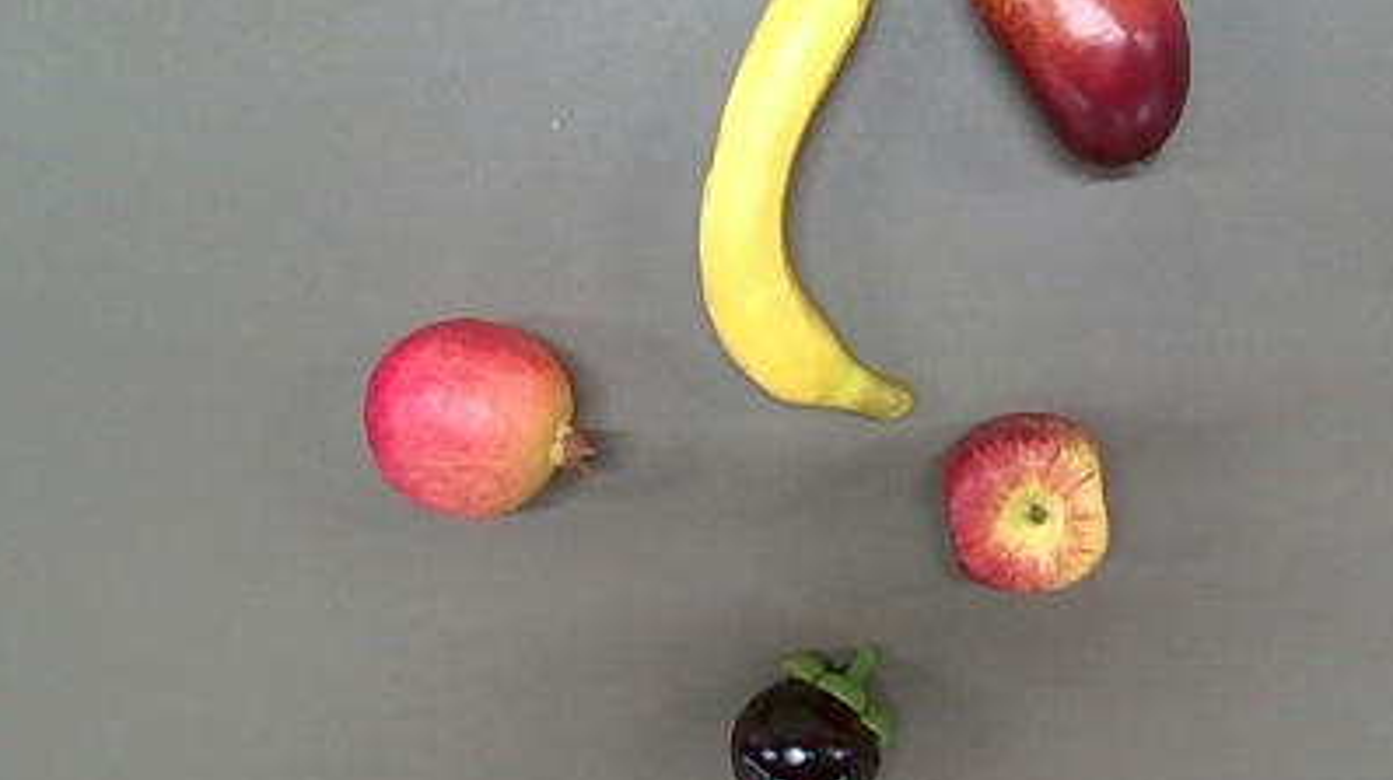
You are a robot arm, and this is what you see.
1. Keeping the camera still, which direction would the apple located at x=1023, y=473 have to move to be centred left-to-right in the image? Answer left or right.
left
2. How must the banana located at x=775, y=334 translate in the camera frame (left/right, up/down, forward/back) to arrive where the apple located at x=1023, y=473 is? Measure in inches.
3.7 to the right, 2.1 down, 0.7 back
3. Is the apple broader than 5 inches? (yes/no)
No
